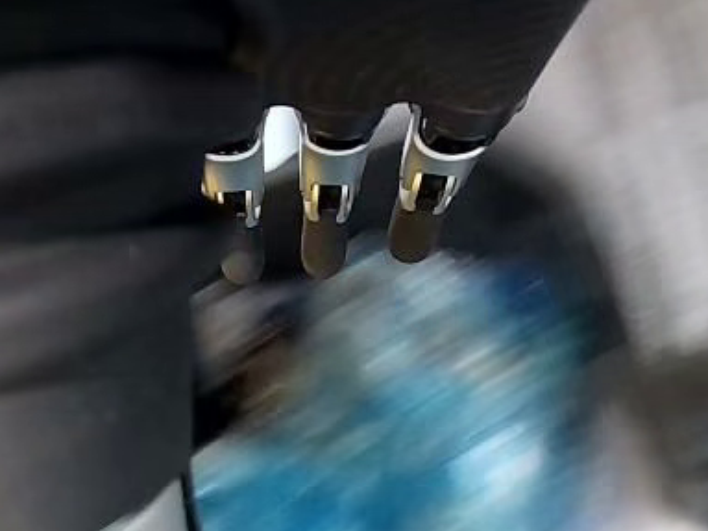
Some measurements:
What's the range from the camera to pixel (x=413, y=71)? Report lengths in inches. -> 3.1 in
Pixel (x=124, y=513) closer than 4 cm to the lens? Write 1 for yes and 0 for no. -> 0
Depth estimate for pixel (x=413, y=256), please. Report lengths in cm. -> 19.1 cm
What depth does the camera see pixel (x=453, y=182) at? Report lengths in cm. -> 15.4 cm
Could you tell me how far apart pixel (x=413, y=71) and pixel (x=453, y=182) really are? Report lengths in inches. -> 3.1 in
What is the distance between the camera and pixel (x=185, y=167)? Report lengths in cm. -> 5.7 cm
